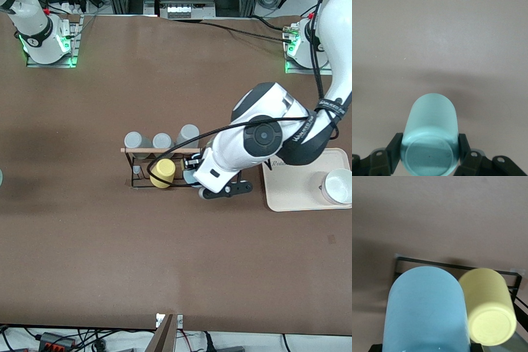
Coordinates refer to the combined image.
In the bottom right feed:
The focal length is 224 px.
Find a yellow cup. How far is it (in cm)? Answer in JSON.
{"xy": [486, 309], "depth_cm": 25.4}
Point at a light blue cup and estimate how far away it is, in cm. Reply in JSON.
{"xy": [425, 336], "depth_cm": 13.0}
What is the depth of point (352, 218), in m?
0.33
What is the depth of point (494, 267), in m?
0.41
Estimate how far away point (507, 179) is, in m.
0.36
